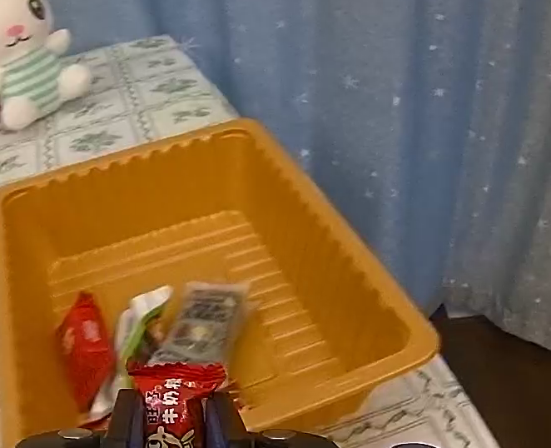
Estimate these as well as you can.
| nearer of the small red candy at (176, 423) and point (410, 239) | small red candy at (176, 423) |
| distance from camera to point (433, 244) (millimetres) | 1250 |
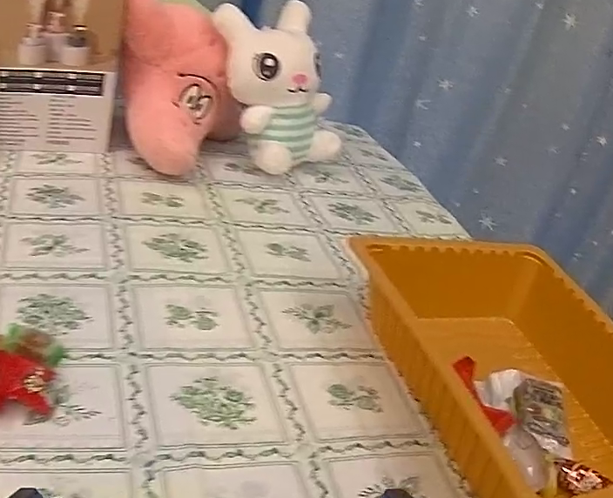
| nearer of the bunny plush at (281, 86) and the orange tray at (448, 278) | orange tray |
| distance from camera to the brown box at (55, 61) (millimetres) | 609 |
